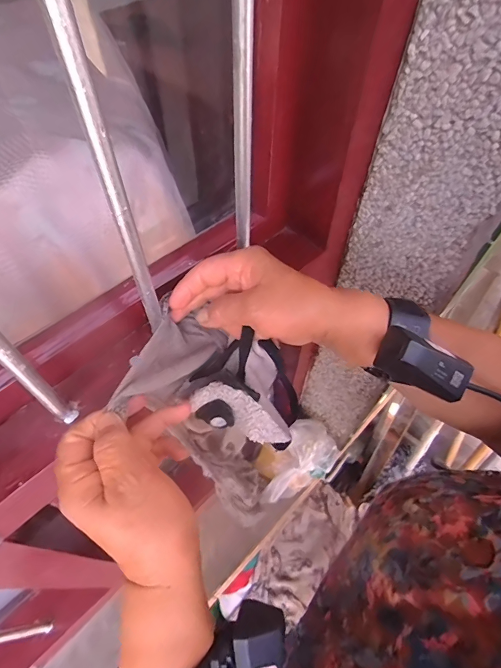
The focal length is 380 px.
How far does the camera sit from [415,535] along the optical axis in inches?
10.35

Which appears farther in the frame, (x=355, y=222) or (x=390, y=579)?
(x=355, y=222)

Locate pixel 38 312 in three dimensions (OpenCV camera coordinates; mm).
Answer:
(-229, -23, 408)

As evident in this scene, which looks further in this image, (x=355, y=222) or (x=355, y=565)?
(x=355, y=222)

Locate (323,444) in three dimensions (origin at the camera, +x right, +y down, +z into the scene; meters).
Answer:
(0.150, 0.227, 0.772)

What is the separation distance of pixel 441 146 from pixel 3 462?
1.405ft

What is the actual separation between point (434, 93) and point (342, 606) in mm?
401

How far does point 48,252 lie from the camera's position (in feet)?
1.288

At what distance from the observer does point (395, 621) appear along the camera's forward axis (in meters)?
0.247

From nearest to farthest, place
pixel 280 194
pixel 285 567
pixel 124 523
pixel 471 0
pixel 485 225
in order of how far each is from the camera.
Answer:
pixel 124 523 → pixel 471 0 → pixel 485 225 → pixel 280 194 → pixel 285 567

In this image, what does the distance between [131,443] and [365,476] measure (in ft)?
4.312

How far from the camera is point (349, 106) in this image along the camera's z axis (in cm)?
29.4

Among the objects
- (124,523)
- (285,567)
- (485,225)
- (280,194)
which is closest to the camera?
(124,523)

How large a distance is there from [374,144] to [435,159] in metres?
0.057

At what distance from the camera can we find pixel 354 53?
26.9 centimetres

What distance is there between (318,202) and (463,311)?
71.7cm

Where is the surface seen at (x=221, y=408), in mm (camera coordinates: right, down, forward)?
(-25, 65, 330)

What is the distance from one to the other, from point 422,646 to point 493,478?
14.0cm

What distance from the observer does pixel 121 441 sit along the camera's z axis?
0.236m

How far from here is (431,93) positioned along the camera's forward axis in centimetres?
29.2

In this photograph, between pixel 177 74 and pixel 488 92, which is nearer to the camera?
pixel 488 92

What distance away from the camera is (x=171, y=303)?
32.1 centimetres

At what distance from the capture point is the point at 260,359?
13.11 inches
